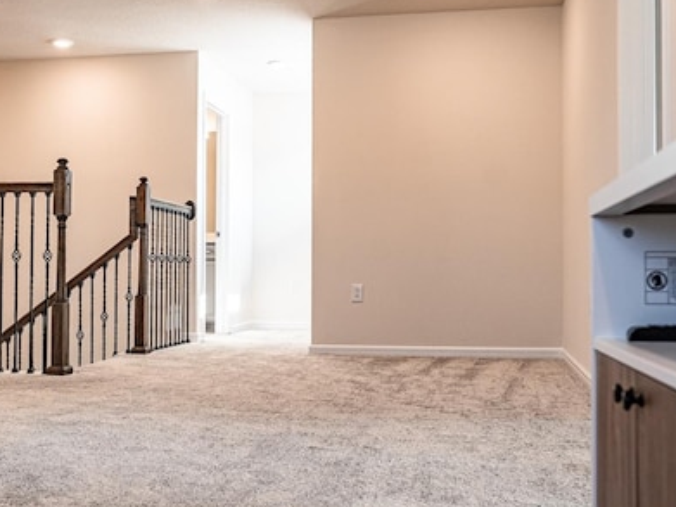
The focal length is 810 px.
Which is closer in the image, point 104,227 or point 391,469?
point 391,469

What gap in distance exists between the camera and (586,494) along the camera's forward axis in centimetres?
187

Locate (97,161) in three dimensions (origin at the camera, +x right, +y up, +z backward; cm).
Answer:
(-186, 71, -623)

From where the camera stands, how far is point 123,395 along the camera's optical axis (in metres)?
3.33

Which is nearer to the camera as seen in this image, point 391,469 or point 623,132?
point 391,469

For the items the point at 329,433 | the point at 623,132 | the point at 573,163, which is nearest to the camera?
the point at 329,433

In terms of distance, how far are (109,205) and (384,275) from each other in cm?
232

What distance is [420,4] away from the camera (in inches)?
198

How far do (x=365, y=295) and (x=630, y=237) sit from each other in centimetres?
420

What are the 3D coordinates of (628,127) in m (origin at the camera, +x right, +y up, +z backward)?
(1.08, 0.47, -3.08)

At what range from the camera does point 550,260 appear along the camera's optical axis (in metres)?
5.09

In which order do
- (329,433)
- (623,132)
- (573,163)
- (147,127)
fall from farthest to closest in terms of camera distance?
(147,127)
(573,163)
(623,132)
(329,433)

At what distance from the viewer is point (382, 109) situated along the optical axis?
522cm

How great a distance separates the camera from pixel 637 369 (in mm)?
854

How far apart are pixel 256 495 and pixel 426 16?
4015 millimetres

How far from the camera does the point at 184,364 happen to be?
14.7 ft

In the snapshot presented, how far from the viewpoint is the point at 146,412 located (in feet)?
9.55

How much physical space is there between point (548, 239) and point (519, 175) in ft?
1.43

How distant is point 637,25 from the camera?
3095 millimetres

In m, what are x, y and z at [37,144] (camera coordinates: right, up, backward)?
(-2.36, 0.85, -6.30)

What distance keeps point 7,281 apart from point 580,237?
14.2 ft

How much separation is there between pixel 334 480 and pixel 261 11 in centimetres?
382

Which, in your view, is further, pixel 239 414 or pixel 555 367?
pixel 555 367
